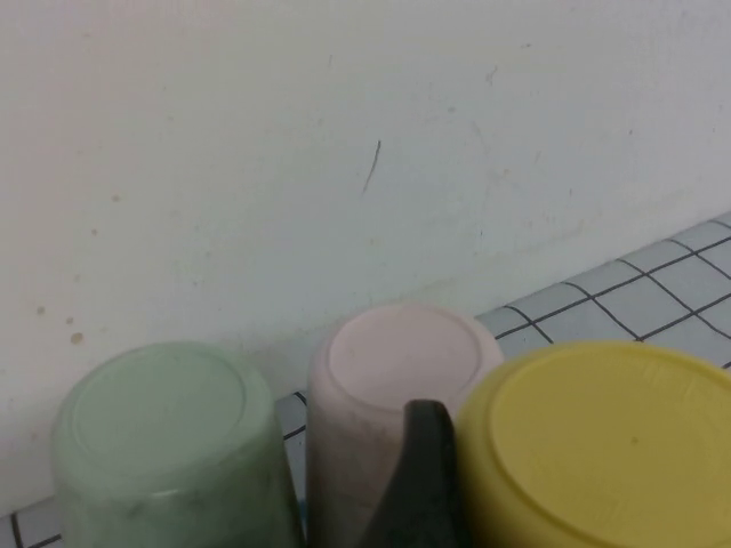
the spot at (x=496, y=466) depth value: 9.2 centimeters.
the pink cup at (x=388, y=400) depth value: 18.0 centimeters.
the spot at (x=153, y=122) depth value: 25.7 centimeters.
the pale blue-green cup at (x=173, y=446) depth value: 16.2 centimeters.
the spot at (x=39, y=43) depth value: 22.3 centimeters.
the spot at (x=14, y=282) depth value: 26.5 centimeters.
